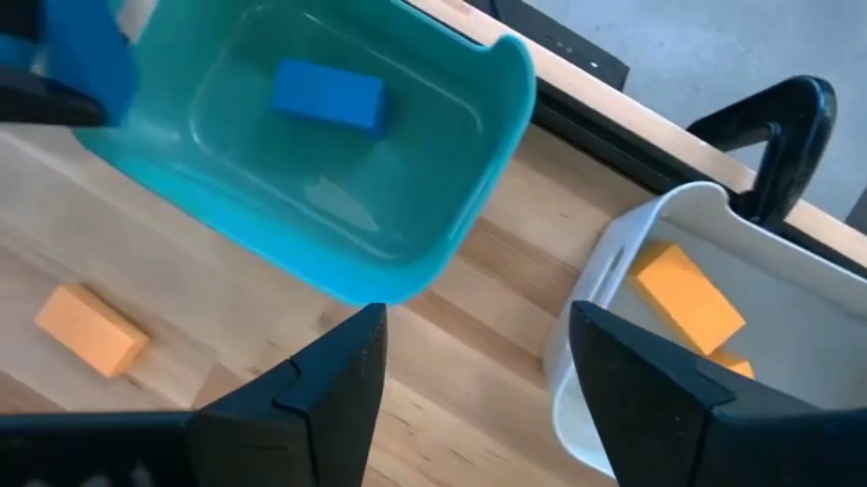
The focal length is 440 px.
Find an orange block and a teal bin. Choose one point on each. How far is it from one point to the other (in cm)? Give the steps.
Orange block: at (76, 318), depth ~ 27.4 cm
Teal bin: at (354, 209), depth ~ 28.1 cm
Difference across the image ~ 18.8 cm
Depth difference = 28.1 - 27.4 = 0.7 cm
Distance = sqrt(difference across the image**2 + depth difference**2) = sqrt(18.8**2 + 0.7**2) = 18.8 cm
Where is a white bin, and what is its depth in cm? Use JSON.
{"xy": [799, 298], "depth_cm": 27.1}
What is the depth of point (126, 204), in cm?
29.1
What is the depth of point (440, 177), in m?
0.276
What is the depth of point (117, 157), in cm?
20.7
